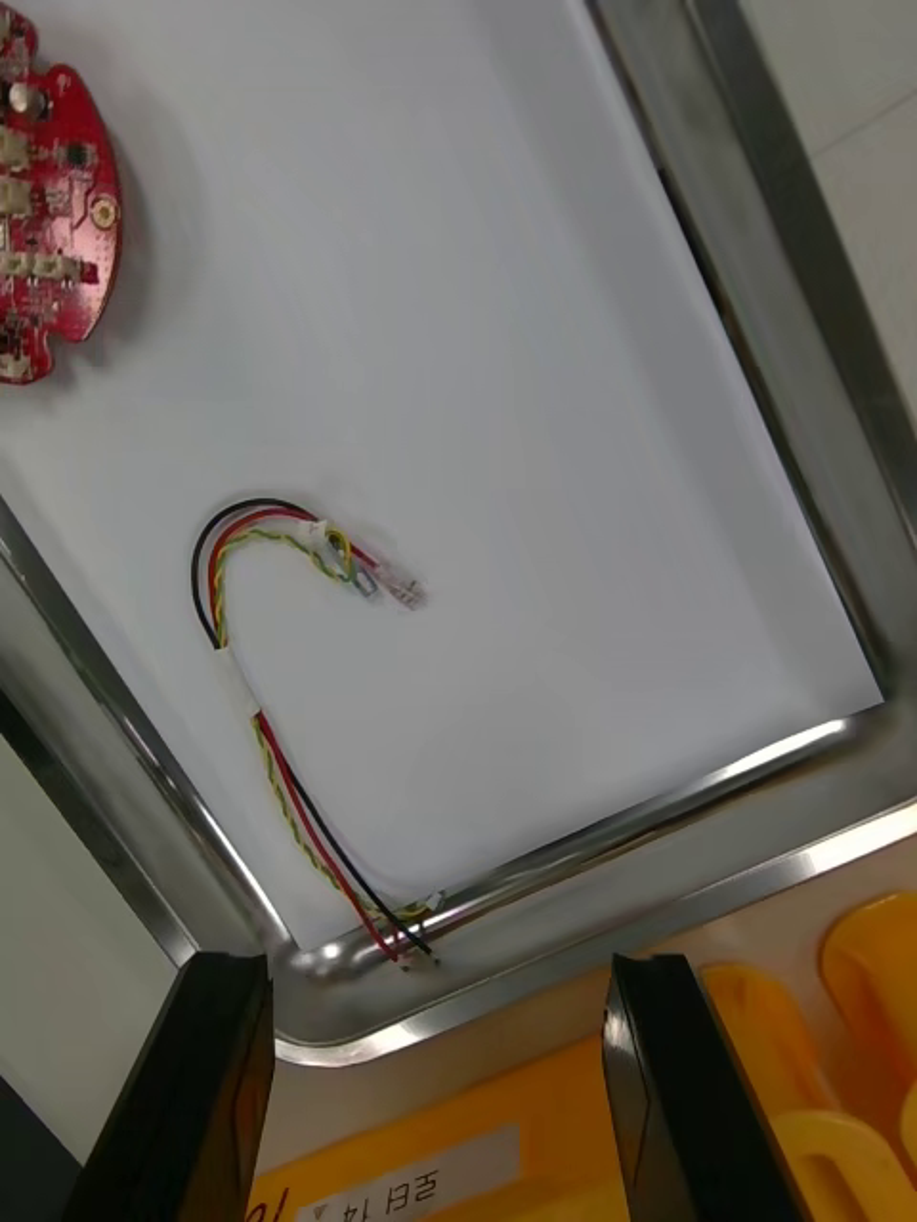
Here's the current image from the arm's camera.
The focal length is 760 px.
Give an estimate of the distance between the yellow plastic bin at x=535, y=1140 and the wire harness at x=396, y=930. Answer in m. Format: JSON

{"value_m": 0.082}

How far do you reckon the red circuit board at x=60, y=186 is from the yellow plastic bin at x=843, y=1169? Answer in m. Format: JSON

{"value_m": 0.334}

